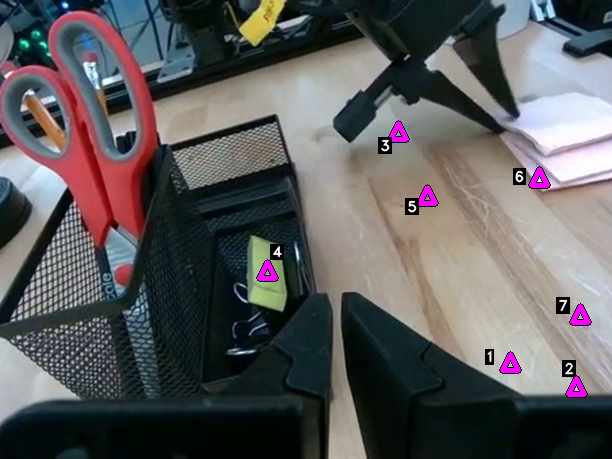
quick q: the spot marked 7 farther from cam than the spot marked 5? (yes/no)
no
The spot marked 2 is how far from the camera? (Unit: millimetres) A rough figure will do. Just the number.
173
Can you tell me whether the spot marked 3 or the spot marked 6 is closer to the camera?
spot marked 6
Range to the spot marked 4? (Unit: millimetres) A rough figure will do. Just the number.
224
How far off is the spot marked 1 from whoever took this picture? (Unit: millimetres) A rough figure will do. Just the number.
187
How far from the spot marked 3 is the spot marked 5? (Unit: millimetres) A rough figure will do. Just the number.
89
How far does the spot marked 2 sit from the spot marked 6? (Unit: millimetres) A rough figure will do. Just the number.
140
